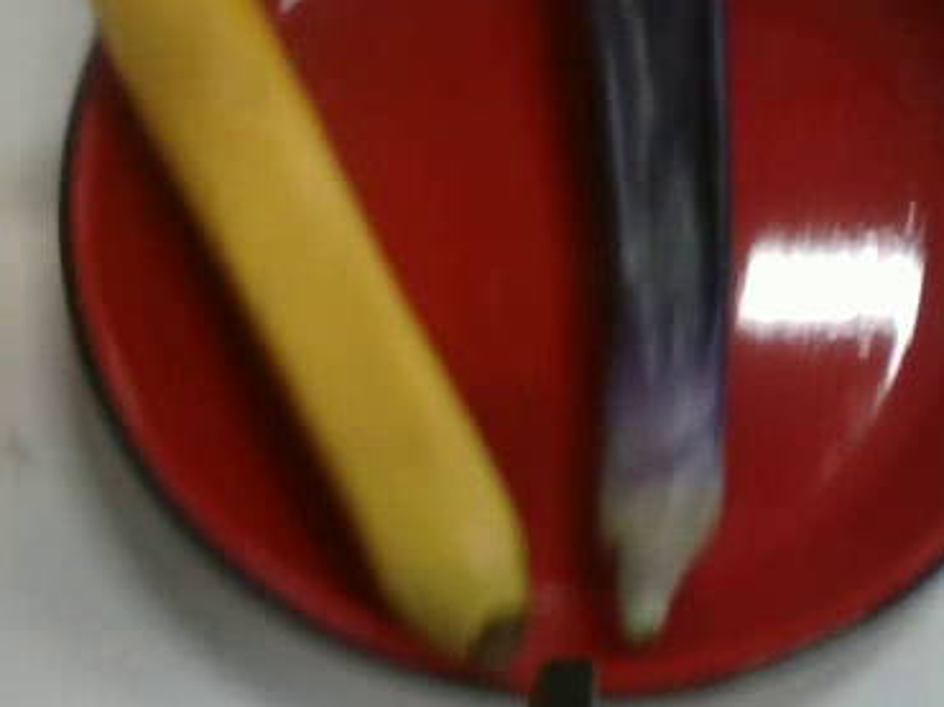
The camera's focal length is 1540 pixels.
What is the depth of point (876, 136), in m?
0.402
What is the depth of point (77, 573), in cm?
36.8
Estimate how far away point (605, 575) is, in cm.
36.2
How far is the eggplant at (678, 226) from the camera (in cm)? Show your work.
Actual size: about 3.0 cm
Edge pixels: (606, 229), (730, 224)
Size in pixels = sqrt((730 - 606)^2 + (229 - 224)^2) = 124 px
Depth = focal length * actual size / size in pixels = 1540 * 3.0 / 124 = 37.3 cm
